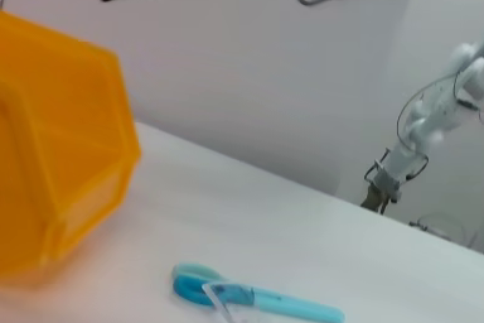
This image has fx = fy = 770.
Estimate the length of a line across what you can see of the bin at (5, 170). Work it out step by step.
Physical size ≈ 16.6 cm
Edge pixels: (28, 22), (28, 287)
Size in pixels = 287 − 22 = 265 px
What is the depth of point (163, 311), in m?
0.462
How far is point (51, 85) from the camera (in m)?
0.492
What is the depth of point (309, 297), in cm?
54.9
